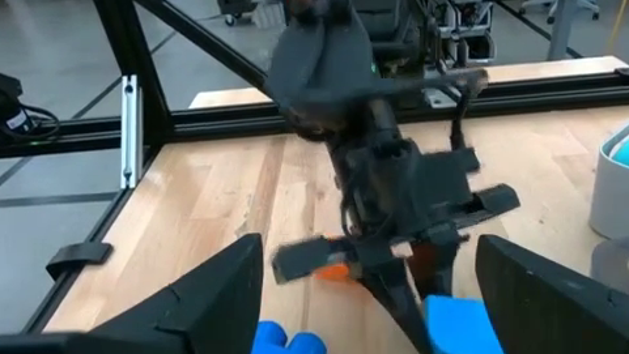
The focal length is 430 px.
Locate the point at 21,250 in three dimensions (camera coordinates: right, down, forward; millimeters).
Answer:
(-1200, 301, 1778)

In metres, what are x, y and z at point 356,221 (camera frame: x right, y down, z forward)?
(0.028, 0.030, 0.282)

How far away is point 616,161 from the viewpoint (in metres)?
0.35

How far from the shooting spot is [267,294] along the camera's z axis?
372 mm

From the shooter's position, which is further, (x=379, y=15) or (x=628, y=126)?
(x=628, y=126)

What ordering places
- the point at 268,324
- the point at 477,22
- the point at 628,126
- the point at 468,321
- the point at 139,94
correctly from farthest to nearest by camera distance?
the point at 477,22
the point at 139,94
the point at 628,126
the point at 268,324
the point at 468,321

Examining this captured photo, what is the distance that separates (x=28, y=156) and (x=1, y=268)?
1358mm

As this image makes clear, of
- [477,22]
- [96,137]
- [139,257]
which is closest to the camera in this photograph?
[139,257]

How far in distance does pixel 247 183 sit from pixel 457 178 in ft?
1.04

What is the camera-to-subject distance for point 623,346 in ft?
0.19

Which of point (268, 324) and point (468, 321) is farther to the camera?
point (268, 324)

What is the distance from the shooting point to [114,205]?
51.5cm

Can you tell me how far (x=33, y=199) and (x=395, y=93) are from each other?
232.4 centimetres

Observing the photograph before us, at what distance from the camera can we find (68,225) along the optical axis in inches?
73.86

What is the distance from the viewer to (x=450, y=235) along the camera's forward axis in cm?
26.7

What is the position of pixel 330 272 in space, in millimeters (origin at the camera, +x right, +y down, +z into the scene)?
(14, 85, 377)

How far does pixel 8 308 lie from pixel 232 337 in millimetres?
1822

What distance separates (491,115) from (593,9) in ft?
11.37

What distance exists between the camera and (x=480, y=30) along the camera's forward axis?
206.8cm

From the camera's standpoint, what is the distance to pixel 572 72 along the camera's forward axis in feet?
2.13

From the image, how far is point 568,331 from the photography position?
0.07m

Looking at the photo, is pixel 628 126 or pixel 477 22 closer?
pixel 628 126

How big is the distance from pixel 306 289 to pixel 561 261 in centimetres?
22.5
